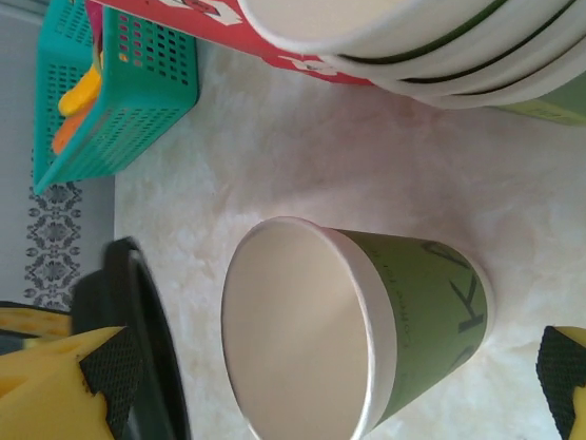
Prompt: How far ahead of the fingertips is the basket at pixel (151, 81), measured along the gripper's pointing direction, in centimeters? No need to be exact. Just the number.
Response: 34

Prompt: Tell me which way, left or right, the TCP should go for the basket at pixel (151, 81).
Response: left

